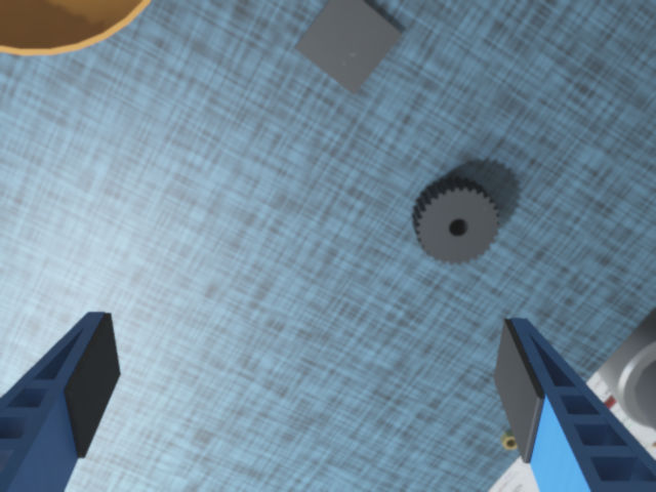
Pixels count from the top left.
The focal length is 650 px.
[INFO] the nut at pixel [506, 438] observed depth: 525 mm
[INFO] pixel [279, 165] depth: 430 mm
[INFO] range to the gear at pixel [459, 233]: 433 mm
